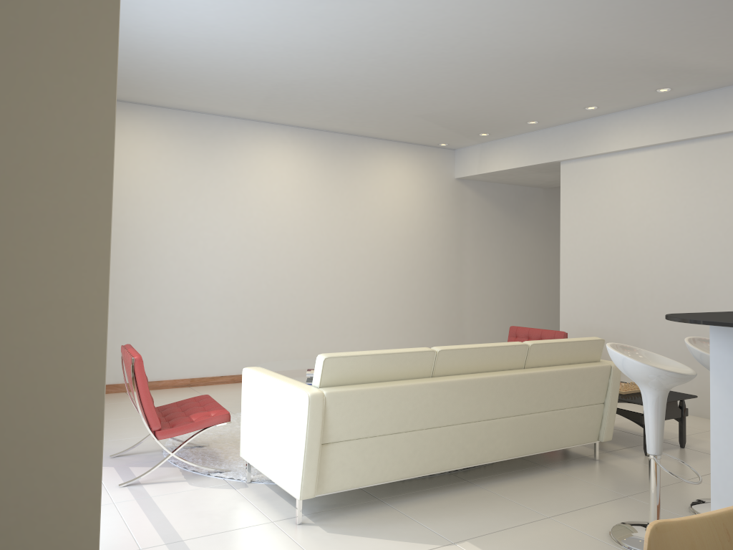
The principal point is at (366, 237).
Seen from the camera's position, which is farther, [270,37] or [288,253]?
[288,253]

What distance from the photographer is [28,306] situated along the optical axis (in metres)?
1.31

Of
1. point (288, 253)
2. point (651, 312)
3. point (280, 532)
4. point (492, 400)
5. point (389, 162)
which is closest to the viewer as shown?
point (280, 532)

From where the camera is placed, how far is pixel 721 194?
613 centimetres

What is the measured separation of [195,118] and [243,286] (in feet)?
6.76

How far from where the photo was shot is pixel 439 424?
3.84m

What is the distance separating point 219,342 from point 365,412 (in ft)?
14.2

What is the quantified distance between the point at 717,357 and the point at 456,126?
17.5 feet

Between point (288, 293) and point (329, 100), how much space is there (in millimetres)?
2535

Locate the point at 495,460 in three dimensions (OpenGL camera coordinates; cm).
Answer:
(85, -146, -416)

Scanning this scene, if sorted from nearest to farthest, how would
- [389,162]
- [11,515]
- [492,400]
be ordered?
[11,515] → [492,400] → [389,162]

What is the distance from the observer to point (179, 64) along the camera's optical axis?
5.70 metres

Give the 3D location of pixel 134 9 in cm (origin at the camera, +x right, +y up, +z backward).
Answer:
(-164, 161, -448)

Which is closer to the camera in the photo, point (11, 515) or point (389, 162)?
point (11, 515)

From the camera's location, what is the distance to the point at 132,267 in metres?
7.00

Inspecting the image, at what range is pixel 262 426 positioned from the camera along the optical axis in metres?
3.84

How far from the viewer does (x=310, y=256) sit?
8.14 m

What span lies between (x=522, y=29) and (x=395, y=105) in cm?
242

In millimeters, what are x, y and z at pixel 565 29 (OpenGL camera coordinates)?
(1474, 1541, -4685)

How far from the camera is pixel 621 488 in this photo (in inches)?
163

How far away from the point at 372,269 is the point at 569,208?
2681mm

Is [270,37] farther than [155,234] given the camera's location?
No

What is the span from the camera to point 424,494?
3949mm
